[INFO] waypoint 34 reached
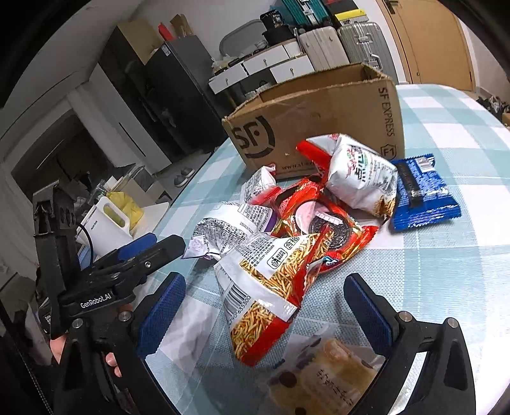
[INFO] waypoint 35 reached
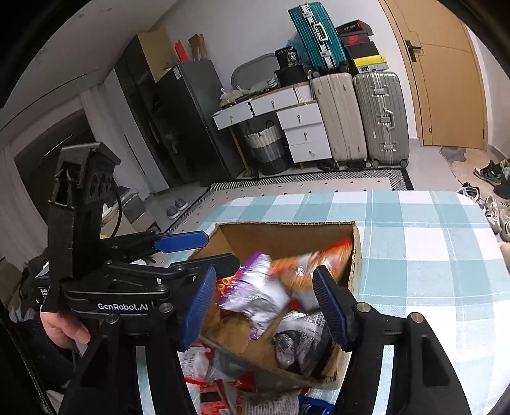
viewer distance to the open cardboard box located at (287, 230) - 10.2 inches
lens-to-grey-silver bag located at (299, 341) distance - 6.6 inches
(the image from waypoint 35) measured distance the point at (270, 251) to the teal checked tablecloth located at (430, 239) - 11.6 inches
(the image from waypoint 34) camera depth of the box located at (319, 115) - 7.0 inches
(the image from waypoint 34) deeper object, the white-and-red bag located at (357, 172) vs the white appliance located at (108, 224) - the white appliance
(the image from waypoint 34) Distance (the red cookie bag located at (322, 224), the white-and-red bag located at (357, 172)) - 1.9 inches
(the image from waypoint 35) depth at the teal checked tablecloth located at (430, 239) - 10.1 inches
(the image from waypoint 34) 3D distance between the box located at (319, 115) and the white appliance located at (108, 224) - 32.5 inches
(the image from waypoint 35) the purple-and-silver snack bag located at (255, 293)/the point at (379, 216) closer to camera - the purple-and-silver snack bag located at (255, 293)
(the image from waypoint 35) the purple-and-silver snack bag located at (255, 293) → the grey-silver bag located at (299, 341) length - 3.1 inches
